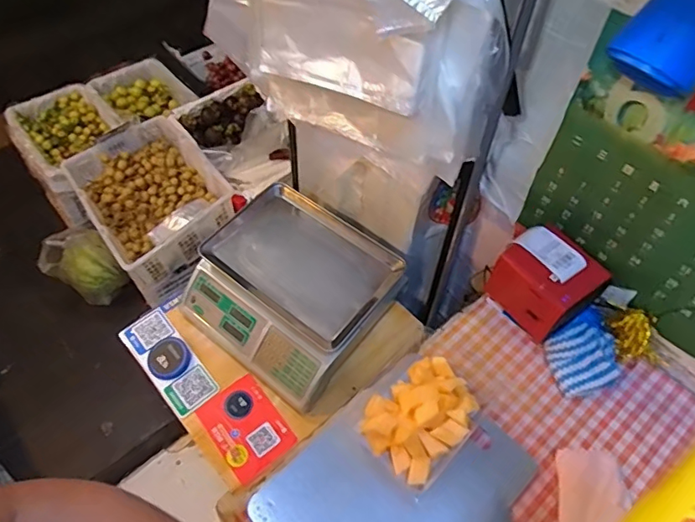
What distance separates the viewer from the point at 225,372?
3.348 feet

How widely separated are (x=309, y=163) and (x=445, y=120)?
499 millimetres

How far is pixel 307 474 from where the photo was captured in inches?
29.55

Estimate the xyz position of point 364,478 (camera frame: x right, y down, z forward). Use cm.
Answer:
(2.3, 30.7, 76.0)

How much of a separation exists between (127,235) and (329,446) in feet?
3.397

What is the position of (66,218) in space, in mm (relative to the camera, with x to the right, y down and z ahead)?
(-1052, -160, 1915)

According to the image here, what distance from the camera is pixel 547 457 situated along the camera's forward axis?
0.776 metres

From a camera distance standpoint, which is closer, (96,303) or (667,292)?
(667,292)

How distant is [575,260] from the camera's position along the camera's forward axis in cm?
82.3

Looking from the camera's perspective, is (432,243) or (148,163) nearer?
(432,243)

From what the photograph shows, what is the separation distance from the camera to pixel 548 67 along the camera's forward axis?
2.512 feet

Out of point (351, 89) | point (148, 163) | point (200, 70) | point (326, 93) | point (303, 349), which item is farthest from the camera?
point (200, 70)

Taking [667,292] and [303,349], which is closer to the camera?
[667,292]

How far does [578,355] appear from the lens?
0.835 metres

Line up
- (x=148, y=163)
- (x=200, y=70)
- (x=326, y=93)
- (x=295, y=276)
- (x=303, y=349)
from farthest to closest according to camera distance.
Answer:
(x=200, y=70) → (x=148, y=163) → (x=295, y=276) → (x=303, y=349) → (x=326, y=93)

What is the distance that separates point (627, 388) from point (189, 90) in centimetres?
195.2

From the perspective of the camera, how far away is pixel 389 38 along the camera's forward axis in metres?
0.627

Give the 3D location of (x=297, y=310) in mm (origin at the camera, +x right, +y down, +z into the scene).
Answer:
(-96, 93, 996)

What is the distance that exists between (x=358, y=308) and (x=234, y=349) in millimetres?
261

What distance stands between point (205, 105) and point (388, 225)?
3.226ft

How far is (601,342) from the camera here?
0.842 m

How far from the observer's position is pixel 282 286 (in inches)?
42.58

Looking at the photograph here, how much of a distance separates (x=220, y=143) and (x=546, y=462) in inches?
55.85
